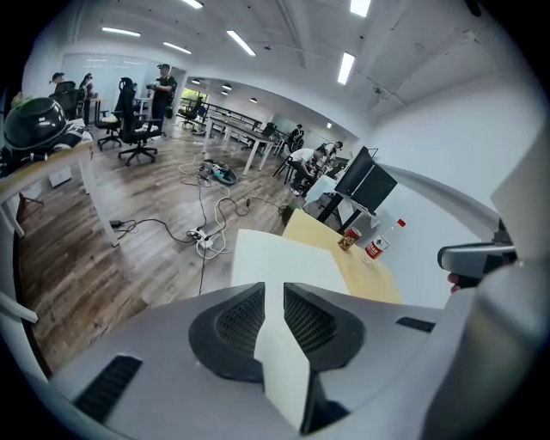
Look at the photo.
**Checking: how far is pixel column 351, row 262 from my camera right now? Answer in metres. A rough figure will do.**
roughly 0.44 m

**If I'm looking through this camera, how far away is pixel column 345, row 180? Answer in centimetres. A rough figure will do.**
roughly 107 cm

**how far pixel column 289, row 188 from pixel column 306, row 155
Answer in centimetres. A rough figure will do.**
roughly 83 cm

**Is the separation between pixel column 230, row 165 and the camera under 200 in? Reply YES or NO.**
YES

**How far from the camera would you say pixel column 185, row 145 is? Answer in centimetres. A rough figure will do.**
roughly 229 cm

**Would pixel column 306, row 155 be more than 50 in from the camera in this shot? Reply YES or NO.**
YES

